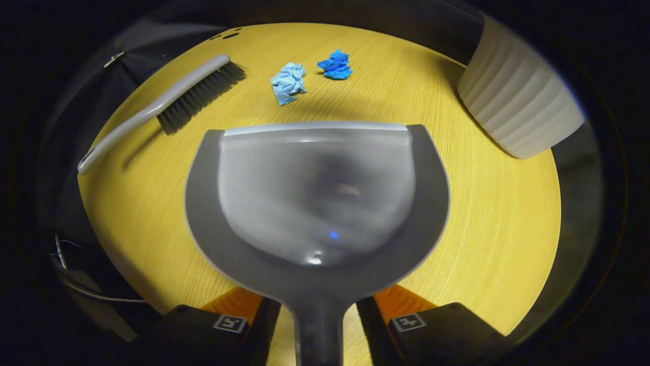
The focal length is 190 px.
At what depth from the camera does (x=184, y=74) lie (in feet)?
0.831

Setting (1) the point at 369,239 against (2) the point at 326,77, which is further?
(2) the point at 326,77

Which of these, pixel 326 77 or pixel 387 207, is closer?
pixel 387 207

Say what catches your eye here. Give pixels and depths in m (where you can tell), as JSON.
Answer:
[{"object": "dustpan", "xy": [315, 200], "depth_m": 0.156}, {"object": "white ribbed garbage bin", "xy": [518, 108]}, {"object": "darker blue paper ball", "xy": [335, 65], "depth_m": 0.202}, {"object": "yellow wood-grain tabletop", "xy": [491, 223]}, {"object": "small broom", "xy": [163, 108]}, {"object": "pale blue paper ball", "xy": [288, 83], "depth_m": 0.187}]

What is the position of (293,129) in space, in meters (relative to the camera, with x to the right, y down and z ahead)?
(-0.027, -0.053, 0.157)

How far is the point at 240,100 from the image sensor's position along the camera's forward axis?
20.5 centimetres

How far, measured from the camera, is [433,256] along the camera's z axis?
14.1cm

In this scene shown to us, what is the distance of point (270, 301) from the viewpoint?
92 mm

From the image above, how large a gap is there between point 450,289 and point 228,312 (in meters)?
0.192

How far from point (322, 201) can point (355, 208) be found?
0.029 m

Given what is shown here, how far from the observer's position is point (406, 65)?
0.238 metres

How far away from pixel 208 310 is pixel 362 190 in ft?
0.494

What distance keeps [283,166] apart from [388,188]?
0.312 feet

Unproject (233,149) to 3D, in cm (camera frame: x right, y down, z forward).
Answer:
(-8.6, -3.7, 16.1)

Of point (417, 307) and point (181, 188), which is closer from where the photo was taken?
point (417, 307)

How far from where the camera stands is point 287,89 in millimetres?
189

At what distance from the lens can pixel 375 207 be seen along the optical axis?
155 mm

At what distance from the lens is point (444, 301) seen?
123 millimetres
